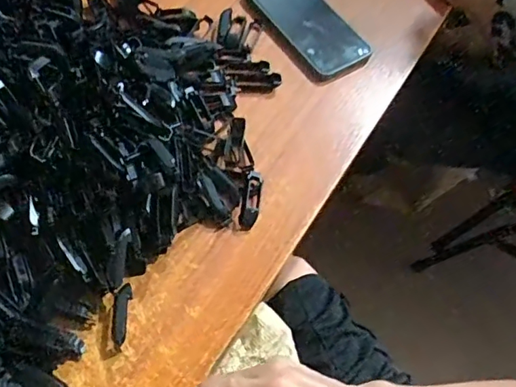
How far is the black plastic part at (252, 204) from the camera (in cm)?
47.4
